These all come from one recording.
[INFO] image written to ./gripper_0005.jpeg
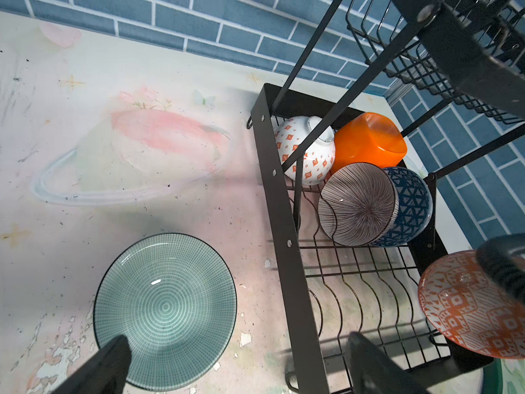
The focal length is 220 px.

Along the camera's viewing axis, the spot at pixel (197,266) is 0.21 m out.
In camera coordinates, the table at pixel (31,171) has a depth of 0.23 m.
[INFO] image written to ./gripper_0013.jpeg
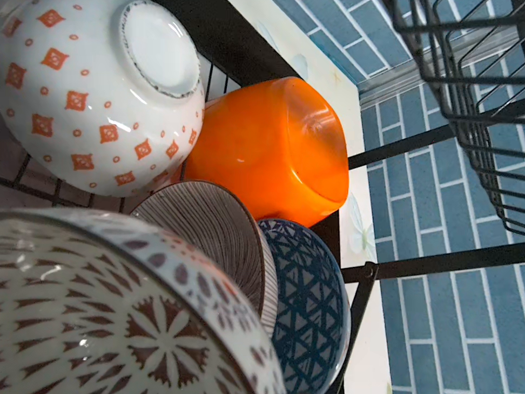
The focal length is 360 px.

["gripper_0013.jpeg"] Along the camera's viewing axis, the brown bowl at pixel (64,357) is 0.13 m out.
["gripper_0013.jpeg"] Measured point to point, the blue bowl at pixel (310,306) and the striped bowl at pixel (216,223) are 0.07 m apart.
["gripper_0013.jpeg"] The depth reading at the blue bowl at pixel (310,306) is 0.20 m.
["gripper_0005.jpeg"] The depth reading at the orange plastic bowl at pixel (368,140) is 0.38 m.
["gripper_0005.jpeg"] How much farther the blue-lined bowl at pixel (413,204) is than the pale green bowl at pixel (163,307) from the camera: 0.13 m.
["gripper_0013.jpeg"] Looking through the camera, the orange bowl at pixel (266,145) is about 0.23 m away.
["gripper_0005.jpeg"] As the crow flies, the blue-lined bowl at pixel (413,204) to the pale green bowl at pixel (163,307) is 0.35 m.
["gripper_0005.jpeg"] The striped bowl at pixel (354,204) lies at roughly 0.38 m from the camera.
